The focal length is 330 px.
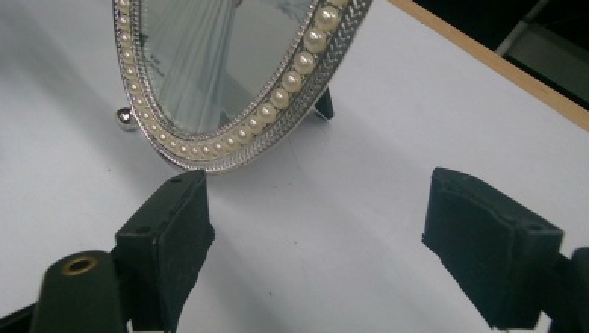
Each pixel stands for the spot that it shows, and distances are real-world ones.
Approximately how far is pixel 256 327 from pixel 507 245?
103 millimetres

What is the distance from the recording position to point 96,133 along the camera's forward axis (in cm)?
17.1

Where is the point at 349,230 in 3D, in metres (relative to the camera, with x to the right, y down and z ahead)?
(0.029, 0.035, 0.177)

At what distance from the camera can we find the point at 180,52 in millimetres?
144

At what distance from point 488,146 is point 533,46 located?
1.501 meters

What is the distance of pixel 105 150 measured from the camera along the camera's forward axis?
166 mm

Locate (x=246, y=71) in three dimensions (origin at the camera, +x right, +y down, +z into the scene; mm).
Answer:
(-19, -37, 128)

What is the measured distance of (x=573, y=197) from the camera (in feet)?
0.819

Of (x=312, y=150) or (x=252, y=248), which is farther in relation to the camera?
(x=312, y=150)

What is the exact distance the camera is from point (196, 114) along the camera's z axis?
144 millimetres

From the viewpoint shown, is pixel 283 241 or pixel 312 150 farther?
pixel 312 150

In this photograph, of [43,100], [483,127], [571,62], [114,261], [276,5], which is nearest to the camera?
[114,261]

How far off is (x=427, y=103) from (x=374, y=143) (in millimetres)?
80

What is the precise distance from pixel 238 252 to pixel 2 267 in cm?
9.1

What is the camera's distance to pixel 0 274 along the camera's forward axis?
0.122 m

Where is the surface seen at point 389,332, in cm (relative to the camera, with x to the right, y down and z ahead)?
(4.4, 7.6, 15.0)

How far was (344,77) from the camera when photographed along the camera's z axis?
0.849 ft

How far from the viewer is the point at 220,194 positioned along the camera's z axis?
6.65 inches

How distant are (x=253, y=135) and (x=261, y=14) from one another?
4.5cm

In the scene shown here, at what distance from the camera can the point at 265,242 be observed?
16.0cm

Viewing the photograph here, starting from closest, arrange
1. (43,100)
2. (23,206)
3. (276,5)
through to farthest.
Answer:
(276,5)
(23,206)
(43,100)

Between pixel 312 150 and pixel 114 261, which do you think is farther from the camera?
pixel 312 150

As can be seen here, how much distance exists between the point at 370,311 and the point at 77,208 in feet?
0.464
